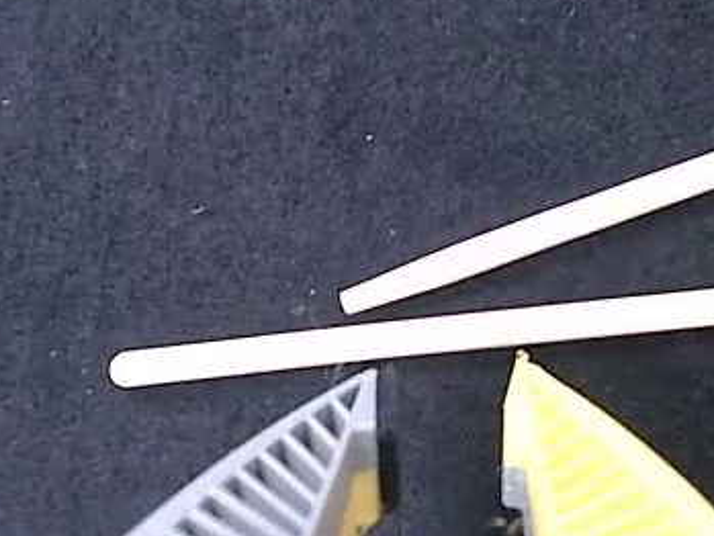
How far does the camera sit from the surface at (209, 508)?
10.9 cm
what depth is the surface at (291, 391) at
15.2 cm
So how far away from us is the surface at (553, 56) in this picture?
15.4 cm
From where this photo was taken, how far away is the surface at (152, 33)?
17.0 cm
